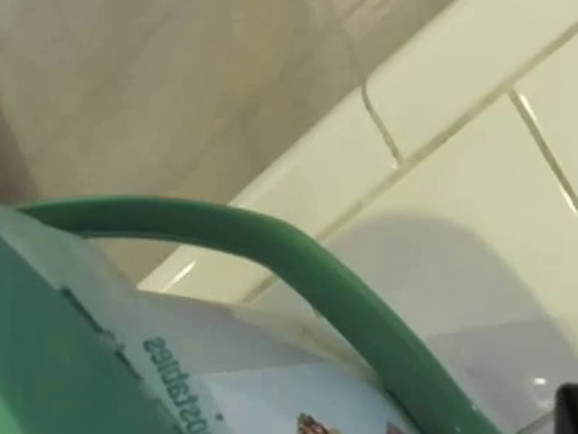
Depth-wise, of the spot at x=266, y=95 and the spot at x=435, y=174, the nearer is the spot at x=435, y=174.
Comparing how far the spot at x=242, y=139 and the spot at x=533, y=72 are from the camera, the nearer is the spot at x=533, y=72.
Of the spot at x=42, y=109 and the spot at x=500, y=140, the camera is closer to the spot at x=500, y=140.
